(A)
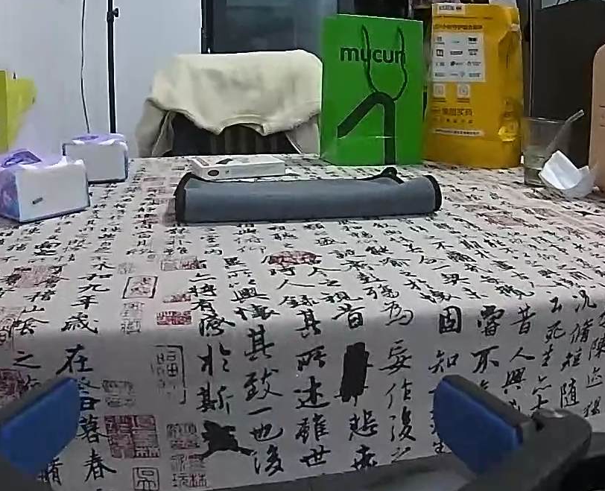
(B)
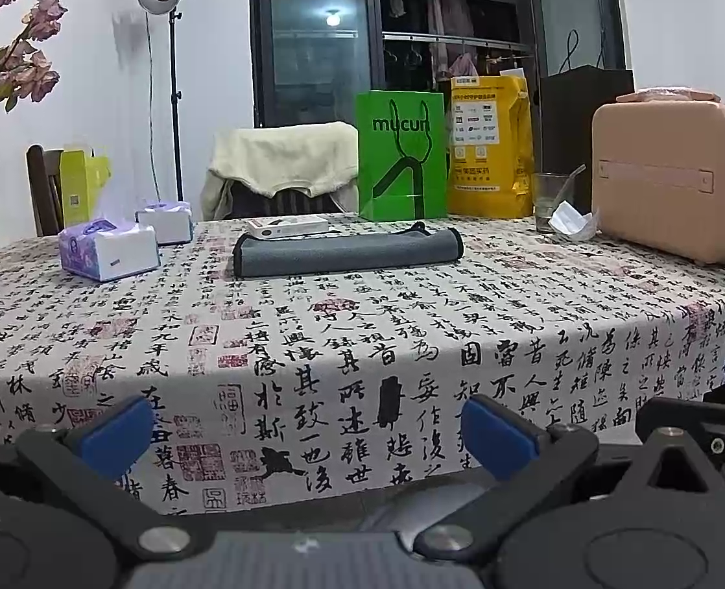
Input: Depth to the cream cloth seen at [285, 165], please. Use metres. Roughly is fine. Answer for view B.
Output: Somewhere near 1.74 m.
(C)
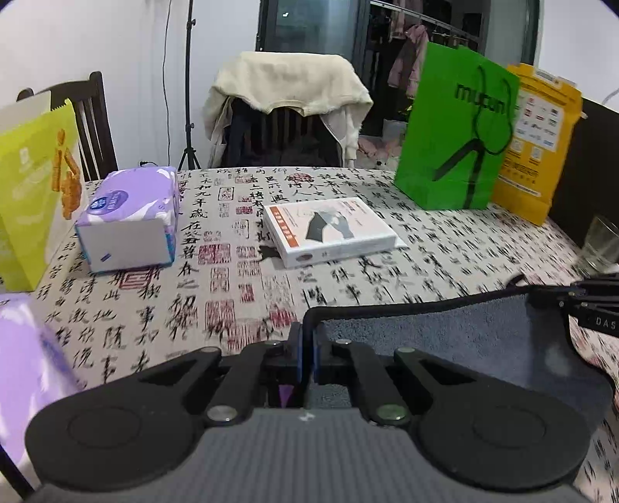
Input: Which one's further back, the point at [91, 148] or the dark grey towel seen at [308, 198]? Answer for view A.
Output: The more distant is the point at [91, 148].
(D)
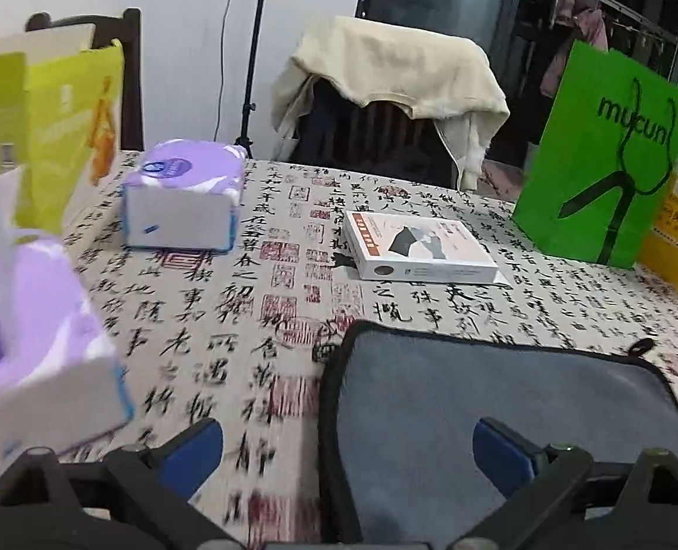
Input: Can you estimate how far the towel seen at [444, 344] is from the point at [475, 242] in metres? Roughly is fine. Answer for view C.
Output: Roughly 0.23 m.
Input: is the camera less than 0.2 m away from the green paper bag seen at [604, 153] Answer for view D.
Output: No
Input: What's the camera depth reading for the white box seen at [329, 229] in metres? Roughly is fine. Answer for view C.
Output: 0.31 m from the camera.
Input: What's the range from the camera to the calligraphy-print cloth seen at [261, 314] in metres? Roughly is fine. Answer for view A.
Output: Around 0.35 m.
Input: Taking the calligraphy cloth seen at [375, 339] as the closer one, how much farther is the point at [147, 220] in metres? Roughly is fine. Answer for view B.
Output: I'd say 0.38 m.
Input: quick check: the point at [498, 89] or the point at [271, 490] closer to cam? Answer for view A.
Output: The point at [271, 490] is in front.
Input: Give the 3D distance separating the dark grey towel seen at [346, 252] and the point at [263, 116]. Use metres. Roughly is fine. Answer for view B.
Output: Close to 1.92 m.
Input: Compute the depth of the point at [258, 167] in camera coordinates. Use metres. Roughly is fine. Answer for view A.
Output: The point at [258, 167] sits about 0.85 m away.
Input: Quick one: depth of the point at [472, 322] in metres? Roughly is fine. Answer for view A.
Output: I'd estimate 0.37 m.
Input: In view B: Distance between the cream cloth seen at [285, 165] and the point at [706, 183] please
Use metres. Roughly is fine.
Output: Straight line: 1.46 m.
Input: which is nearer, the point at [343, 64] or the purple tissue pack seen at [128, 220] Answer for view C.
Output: The purple tissue pack seen at [128, 220], it seems.
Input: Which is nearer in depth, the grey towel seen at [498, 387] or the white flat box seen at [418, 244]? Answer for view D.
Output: The grey towel.
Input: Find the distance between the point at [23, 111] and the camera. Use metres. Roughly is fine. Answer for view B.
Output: It's about 0.94 m away.
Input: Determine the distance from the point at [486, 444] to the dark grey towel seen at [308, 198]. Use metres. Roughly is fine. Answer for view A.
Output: Around 0.49 m, point to point.
